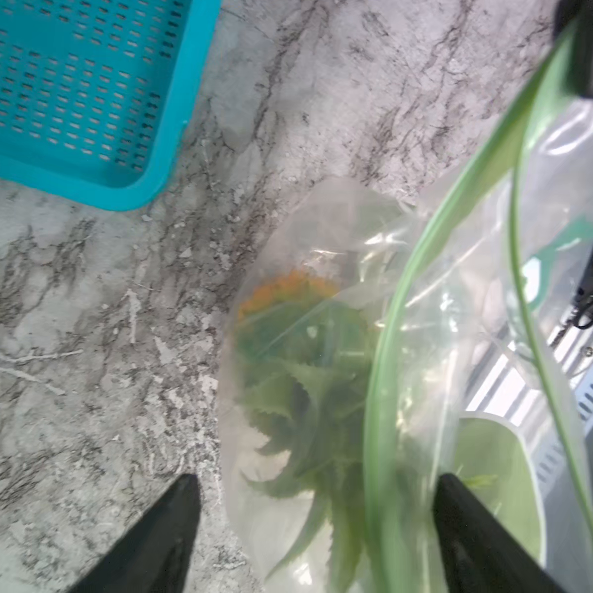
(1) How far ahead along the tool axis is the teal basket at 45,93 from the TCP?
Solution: Roughly 269 millimeters ahead of the tips.
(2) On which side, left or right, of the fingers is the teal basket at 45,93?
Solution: Left, judging by the image.
